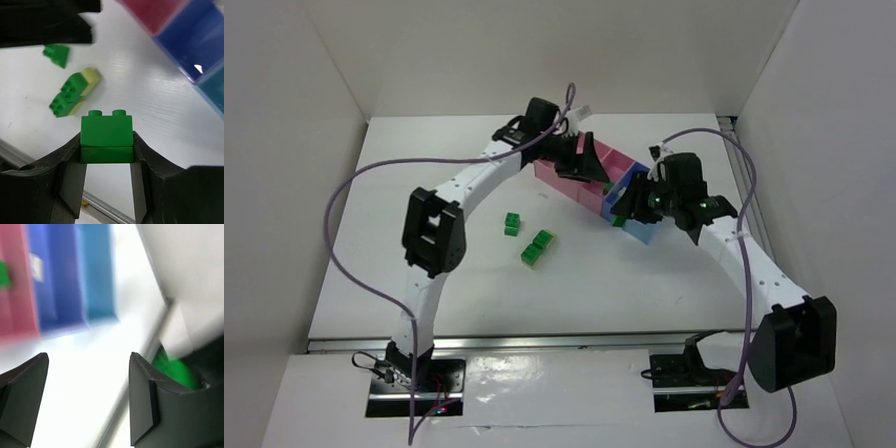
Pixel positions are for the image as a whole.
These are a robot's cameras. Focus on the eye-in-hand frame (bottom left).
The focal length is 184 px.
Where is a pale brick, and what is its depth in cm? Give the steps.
Position in the image: (36, 266)
Endpoints: (35, 255), (38, 281)
Size in pixels = sqrt((38 - 35)**2 + (281 - 255)**2) = 26 px
Physical size ~ 4.1 cm
Depth = focal length * physical size / size in pixels = 184 * 4.1 / 26 = 29.0 cm
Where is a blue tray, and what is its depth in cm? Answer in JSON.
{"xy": [56, 294], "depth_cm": 29.5}
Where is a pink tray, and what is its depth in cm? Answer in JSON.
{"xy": [9, 312], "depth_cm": 25.8}
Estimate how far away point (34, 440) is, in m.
0.31
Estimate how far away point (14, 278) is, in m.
0.23
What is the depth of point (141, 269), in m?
0.52
